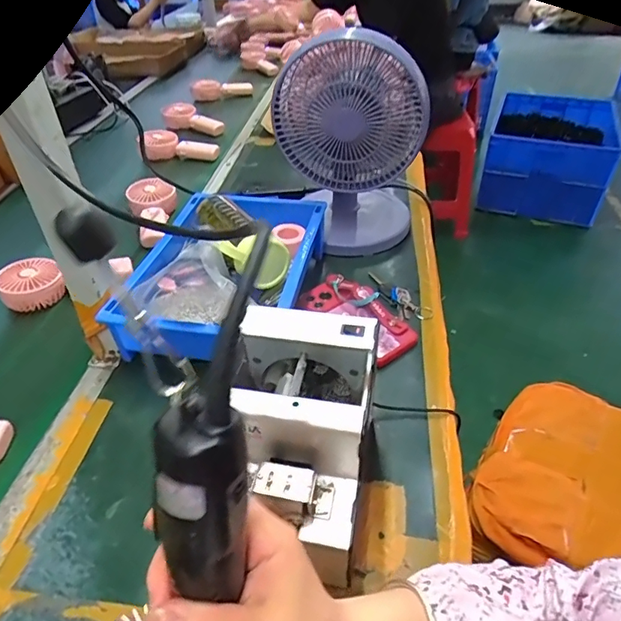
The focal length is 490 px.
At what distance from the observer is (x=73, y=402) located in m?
0.557

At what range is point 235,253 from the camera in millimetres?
594

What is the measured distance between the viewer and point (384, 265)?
0.756 metres

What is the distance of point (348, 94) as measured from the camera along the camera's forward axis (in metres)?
0.614

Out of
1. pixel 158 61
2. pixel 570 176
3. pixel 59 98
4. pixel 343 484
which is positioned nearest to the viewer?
pixel 343 484

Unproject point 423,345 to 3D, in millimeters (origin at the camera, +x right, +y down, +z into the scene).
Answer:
(139, 43, 598)

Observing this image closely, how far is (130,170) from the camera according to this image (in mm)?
1191

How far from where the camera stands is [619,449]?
680 millimetres

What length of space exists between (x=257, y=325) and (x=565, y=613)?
0.304m

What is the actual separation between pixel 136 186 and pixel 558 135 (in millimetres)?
2151

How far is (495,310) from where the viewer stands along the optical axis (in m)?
1.813

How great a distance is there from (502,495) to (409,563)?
28.0 cm

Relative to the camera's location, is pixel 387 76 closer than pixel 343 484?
No

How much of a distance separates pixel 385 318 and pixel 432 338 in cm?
6.6

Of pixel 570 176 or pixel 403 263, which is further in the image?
pixel 570 176

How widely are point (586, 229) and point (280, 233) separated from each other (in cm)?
207.7

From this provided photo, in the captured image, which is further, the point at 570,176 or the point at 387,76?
the point at 570,176

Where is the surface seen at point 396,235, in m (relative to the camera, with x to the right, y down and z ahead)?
(0.138, -0.121, 0.781)

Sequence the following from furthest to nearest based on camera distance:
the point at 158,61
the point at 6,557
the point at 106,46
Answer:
1. the point at 106,46
2. the point at 158,61
3. the point at 6,557

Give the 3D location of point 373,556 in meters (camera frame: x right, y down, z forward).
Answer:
(0.054, 0.213, 0.422)

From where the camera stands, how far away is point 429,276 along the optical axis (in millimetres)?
706

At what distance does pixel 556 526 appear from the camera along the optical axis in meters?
0.610

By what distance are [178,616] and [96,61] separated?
146.7 cm
